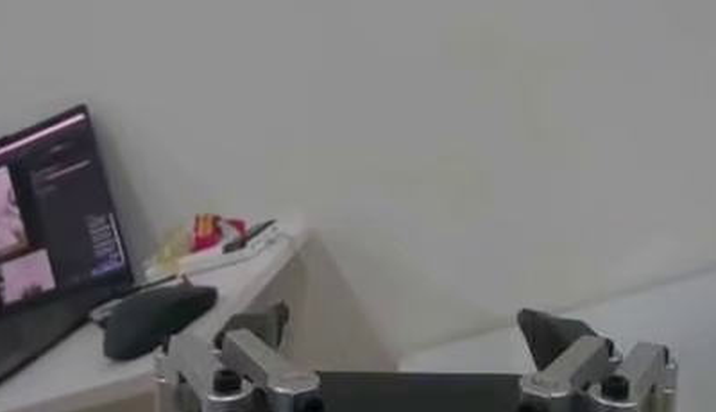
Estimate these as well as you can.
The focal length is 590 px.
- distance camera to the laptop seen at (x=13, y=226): 837 mm.
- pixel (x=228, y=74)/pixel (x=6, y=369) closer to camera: Pixel (x=6, y=369).
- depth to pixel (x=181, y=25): 741 mm.
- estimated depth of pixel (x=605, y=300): 698 mm.
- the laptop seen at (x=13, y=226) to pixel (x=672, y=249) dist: 861 mm.
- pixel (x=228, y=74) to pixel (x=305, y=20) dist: 122 mm.
